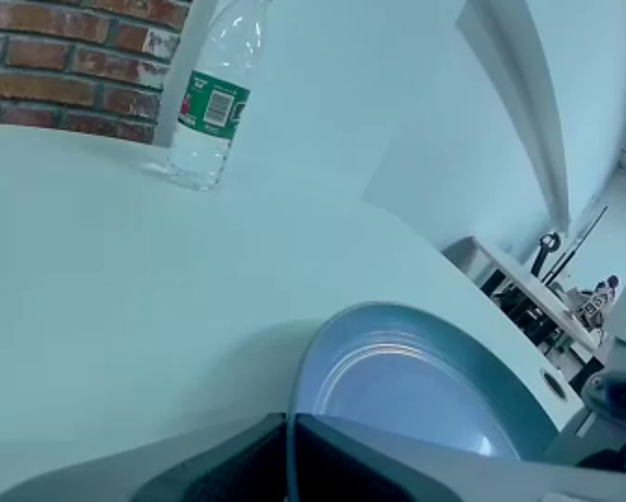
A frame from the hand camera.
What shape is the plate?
The plate is round.

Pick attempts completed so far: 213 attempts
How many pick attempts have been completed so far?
213 attempts

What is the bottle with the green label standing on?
On the white table

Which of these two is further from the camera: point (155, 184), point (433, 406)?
Point (155, 184).

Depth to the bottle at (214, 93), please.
247 millimetres.

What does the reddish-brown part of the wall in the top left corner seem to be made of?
It seems to be made of bricks.

